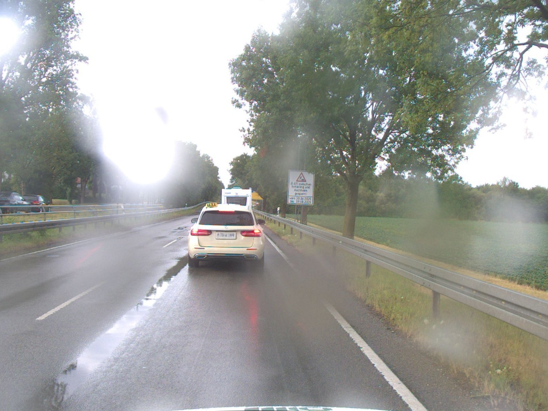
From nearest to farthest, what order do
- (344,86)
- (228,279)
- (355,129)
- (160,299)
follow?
(160,299) → (228,279) → (344,86) → (355,129)

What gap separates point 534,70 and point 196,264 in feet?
29.5

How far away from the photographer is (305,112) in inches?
960

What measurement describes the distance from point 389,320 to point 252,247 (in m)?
5.42

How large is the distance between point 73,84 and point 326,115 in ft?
138

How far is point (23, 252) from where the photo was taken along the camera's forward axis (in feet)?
54.4

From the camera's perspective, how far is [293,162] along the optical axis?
44.2 metres

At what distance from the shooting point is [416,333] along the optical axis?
21.9ft

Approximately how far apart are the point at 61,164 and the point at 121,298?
7134 centimetres

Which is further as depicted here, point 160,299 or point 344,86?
point 344,86

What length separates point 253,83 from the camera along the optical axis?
86.6 feet

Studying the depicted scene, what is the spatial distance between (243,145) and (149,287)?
1515 inches

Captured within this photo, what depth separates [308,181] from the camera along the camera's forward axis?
42.5 m

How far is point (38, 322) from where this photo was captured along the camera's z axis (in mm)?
7063

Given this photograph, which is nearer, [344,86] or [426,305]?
[426,305]

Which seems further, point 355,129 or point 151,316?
point 355,129

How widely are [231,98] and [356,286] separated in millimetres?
21500

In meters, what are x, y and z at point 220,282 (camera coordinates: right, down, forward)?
(-1.09, 1.49, 11.28)

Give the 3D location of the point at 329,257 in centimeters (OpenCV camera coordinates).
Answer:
(148, 133, 1478)

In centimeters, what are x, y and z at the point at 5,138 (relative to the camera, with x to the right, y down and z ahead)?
(-2438, -580, 4956)

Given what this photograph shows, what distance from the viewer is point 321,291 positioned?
9.91 m

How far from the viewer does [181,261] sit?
1210 cm

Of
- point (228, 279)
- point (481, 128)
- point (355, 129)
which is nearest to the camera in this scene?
point (228, 279)
